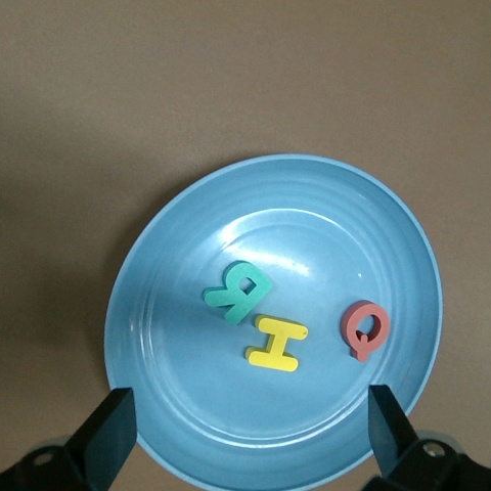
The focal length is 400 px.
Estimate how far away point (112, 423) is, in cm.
12.8
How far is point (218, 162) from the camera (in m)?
0.22
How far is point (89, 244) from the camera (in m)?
0.21
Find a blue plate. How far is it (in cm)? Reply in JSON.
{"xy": [185, 410], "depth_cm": 22.4}
